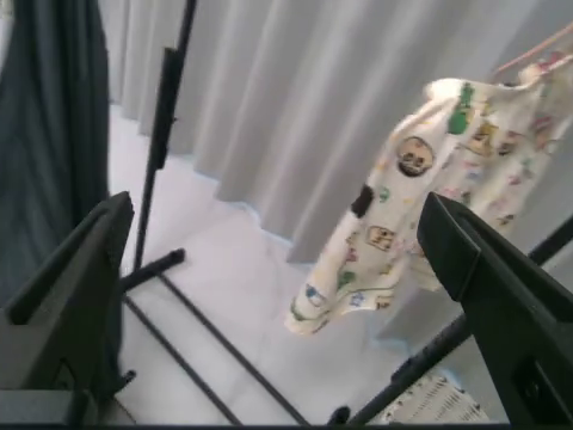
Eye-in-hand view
Comparing the surface at (393,401) with the surface at (219,319), the object at greater depth is the surface at (219,319).
The camera sees the surface at (312,378) at a depth of 1158 mm.
The z-distance from the camera to the surface at (184,182) is 1617 mm.
